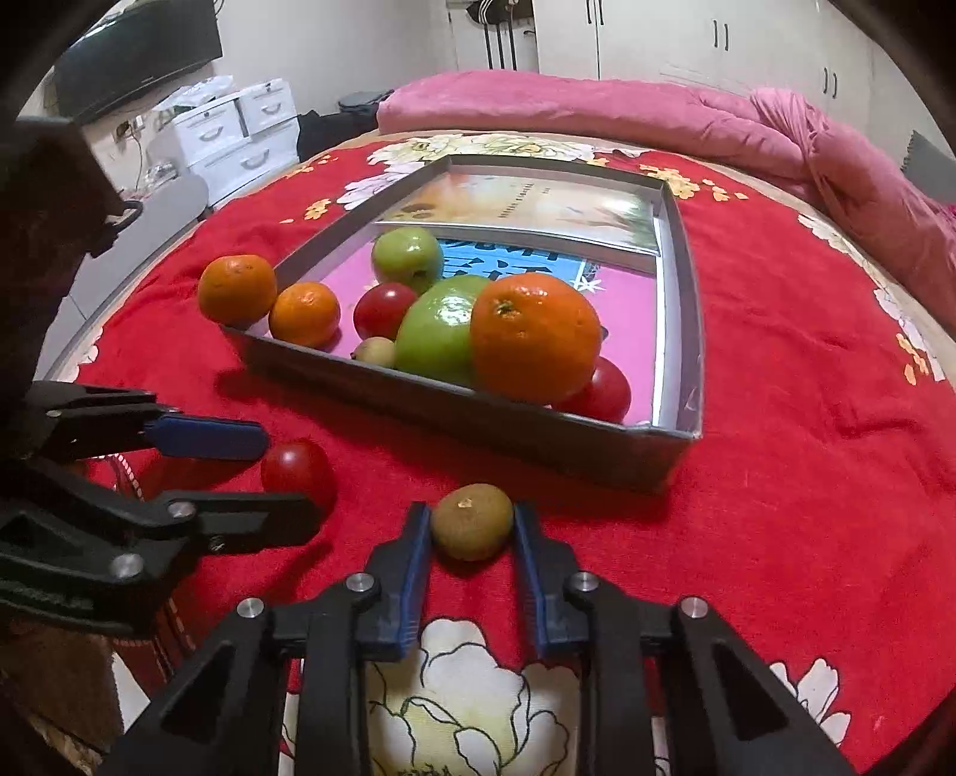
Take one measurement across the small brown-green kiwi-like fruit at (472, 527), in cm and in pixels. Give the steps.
Real span ≈ 2.5 cm
Edges: (472, 484), (472, 562)
Span in pixels = 562 - 484 = 78 px
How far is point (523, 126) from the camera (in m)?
0.527
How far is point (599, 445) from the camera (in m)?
0.108
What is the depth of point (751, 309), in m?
0.168
